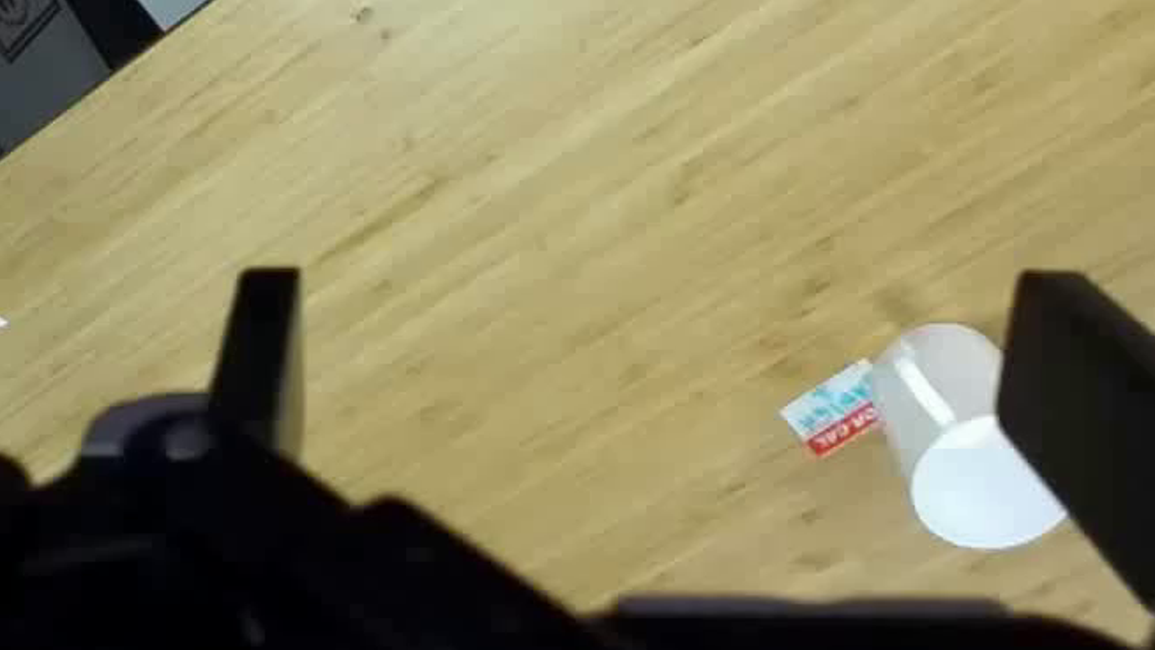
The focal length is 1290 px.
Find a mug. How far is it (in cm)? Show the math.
Pixel: (977, 479)
Endpoints: (913, 327), (1005, 550)
Size in the image = √((1005 − 913)² + (550 − 327)²) = 241 px
Physical size ≈ 10.8 cm
Depth = focal length × physical size / size in the image = 1290 × 10.8 / 241 = 57.8 cm
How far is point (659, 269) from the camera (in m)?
0.634
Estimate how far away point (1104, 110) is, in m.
0.592
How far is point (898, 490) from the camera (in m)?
0.679
